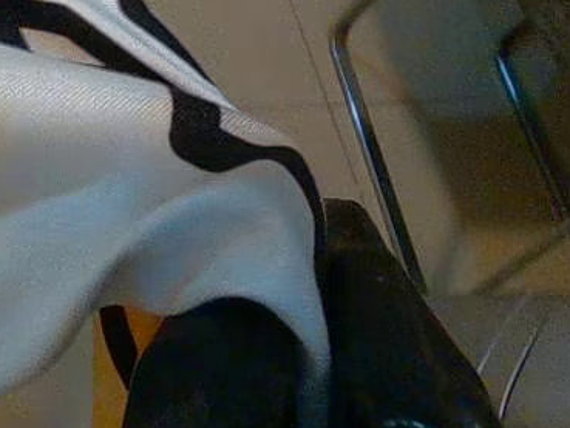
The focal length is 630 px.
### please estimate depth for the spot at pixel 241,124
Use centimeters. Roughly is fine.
7

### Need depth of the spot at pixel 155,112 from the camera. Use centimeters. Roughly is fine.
7

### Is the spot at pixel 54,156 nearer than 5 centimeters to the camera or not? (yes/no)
no

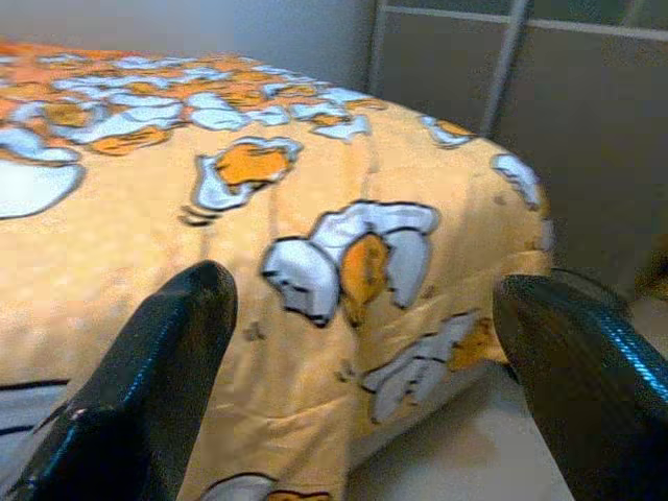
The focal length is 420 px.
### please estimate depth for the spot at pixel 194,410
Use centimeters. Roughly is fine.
8

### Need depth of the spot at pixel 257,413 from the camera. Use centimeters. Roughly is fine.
47

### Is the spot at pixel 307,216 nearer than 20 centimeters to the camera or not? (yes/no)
no

